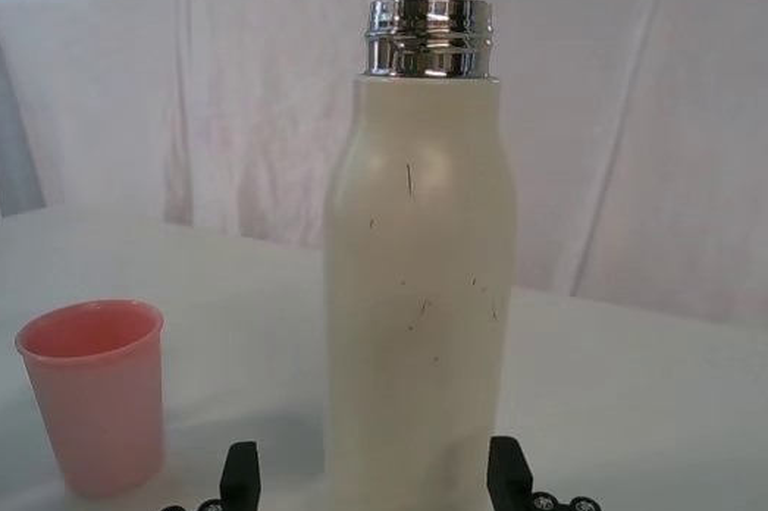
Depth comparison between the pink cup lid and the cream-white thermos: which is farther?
the pink cup lid
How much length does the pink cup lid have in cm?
around 10.0 cm
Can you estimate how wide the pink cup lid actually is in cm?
around 5.7 cm
